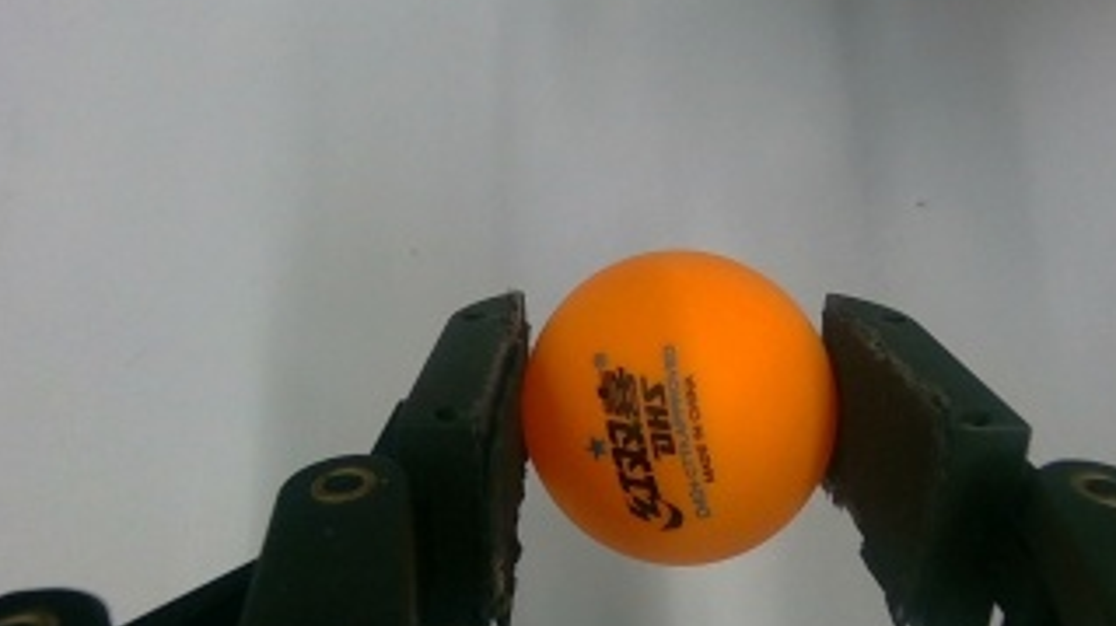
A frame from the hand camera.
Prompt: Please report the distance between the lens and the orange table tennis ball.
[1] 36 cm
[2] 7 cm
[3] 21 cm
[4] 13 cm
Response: 2

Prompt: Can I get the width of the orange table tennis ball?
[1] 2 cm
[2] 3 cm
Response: 2

